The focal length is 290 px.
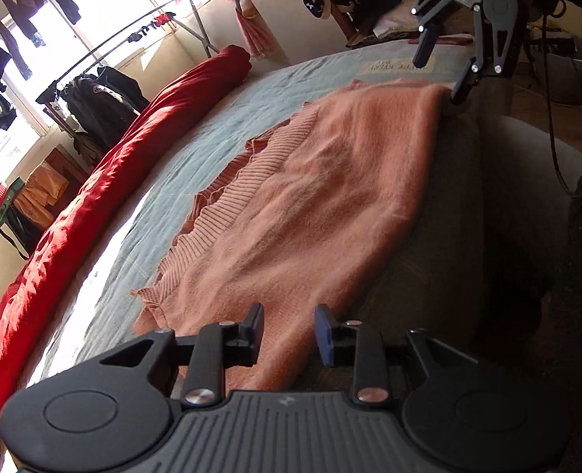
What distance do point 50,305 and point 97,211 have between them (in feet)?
0.959

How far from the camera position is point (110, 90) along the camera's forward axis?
50.02 inches

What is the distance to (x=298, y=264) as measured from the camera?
8.85 inches

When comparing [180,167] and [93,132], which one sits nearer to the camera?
[180,167]

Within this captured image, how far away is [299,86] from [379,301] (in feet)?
1.785

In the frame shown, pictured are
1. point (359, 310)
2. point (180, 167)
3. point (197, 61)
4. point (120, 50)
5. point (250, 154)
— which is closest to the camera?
point (359, 310)

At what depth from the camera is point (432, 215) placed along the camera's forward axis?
0.209 m

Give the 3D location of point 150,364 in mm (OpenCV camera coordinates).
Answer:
(-40, 36, 71)

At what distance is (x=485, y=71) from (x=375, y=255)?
197 millimetres

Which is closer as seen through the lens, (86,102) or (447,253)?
(447,253)

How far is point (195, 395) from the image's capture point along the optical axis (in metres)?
0.061

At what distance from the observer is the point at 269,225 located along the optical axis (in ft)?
0.856

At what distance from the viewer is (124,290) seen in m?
0.403

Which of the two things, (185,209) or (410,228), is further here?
(185,209)

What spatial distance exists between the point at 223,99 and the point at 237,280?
0.827 metres

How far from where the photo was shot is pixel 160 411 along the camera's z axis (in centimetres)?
5.2

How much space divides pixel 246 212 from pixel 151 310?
0.481 ft

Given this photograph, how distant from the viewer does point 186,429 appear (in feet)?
0.157

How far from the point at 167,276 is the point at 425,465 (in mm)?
320

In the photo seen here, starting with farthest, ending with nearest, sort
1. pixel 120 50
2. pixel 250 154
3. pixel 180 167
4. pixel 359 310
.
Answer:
pixel 120 50 > pixel 180 167 > pixel 250 154 > pixel 359 310

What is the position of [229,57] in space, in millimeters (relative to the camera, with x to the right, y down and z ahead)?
(-221, -657, 916)

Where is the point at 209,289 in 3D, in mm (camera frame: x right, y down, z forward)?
(-73, 47, 254)

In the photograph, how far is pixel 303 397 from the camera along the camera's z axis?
0.199 ft
